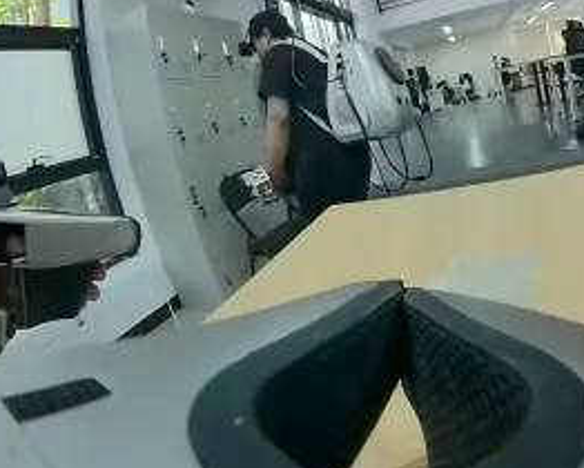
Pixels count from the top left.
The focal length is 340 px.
Prompt: How much farther off is point (259, 235) than point (339, 252)?
Response: It's 1.68 meters farther away.

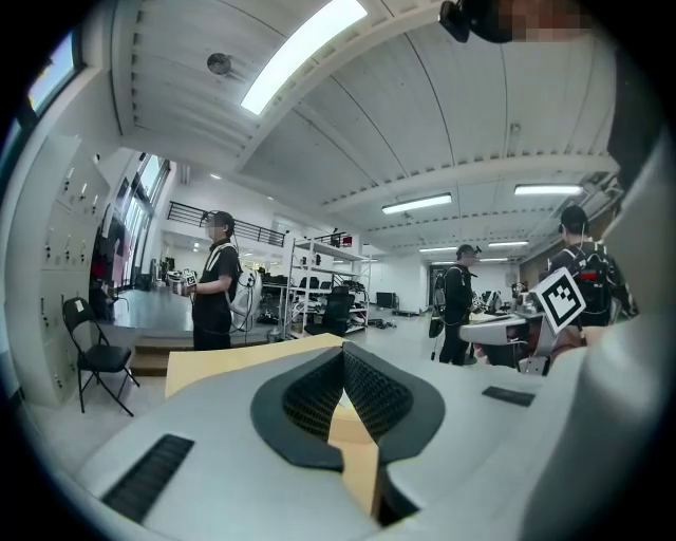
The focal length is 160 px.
Prompt: How much farther off is point (358, 286) than point (317, 327)?
Response: It's 1.29 meters farther away.

